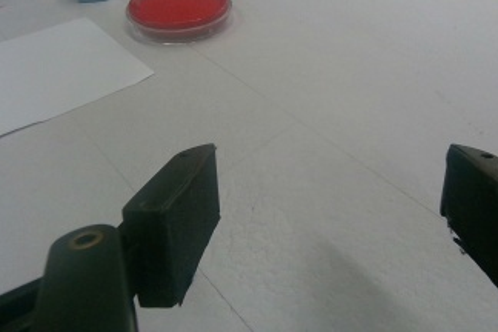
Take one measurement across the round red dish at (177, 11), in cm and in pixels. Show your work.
Real size ≈ 7.4 cm
Opposite edges: (128, 10), (228, 10)
Size in pixels = 228 - 128 = 100 px
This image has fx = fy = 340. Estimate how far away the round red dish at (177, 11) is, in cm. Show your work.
Depth = focal length · real size / size in pixels = 340 · 7.4 / 100 = 25.2 cm
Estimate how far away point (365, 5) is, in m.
0.300
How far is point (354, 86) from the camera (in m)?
0.219
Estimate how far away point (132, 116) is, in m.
0.192
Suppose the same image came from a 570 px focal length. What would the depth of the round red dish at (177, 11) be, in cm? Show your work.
Depth = focal length · real size / size in pixels = 570 · 7.4 / 100 = 42.2 cm
